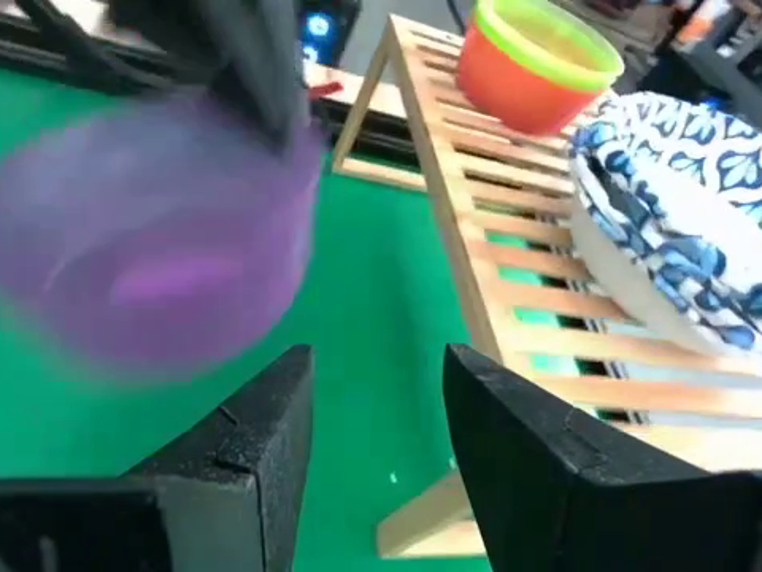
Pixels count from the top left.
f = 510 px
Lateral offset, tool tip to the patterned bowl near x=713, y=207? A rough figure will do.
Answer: right 0.23 metres
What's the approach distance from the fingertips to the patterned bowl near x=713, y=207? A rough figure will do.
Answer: 0.22 metres
